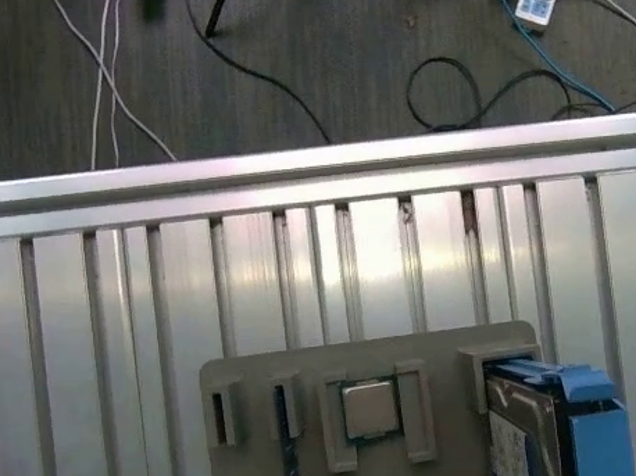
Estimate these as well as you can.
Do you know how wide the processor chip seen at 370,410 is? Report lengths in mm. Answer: 31 millimetres wide.
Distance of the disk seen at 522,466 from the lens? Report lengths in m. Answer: 0.241 metres or so.
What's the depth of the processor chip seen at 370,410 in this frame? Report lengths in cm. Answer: Roughly 32.7 centimetres from the viewpoint.
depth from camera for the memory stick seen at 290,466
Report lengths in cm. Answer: 31.9 centimetres from the camera.
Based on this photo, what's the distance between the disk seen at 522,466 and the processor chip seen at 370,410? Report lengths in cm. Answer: 11.1 centimetres
